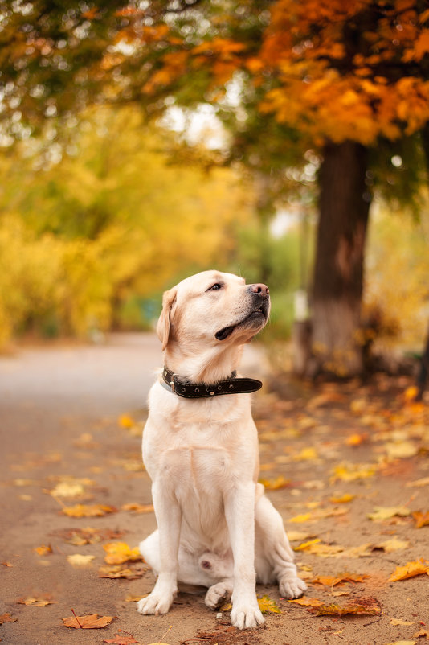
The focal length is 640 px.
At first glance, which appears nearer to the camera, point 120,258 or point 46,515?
point 46,515

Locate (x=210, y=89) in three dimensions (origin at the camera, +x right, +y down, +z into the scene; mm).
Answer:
(-49, -3182, 8734)

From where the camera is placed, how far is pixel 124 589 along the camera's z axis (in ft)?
11.3

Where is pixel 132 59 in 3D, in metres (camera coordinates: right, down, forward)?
(-1.08, -3.46, 8.41)

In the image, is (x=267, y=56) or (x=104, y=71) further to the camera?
(x=104, y=71)

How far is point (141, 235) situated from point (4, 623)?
26280 millimetres

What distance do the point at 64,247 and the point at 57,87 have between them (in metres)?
14.6

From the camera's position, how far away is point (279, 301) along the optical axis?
21.8 metres

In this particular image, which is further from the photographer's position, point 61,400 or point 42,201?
point 42,201

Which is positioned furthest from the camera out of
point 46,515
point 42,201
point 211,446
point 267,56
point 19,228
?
point 42,201

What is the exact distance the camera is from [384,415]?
8070mm

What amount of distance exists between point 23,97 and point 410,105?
445 cm

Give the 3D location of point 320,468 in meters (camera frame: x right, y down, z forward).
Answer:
(1.01, 1.40, 6.11)

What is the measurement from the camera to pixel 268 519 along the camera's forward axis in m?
3.31

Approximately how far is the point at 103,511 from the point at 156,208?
83.4 feet

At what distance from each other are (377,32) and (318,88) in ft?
2.56

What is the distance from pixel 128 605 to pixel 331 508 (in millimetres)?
2012

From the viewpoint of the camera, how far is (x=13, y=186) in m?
17.7

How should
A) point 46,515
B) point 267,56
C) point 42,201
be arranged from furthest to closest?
point 42,201 > point 267,56 > point 46,515

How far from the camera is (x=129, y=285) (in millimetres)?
36969

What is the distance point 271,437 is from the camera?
25.5 ft

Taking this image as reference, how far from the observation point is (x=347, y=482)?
547 centimetres

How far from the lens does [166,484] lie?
10.2 feet
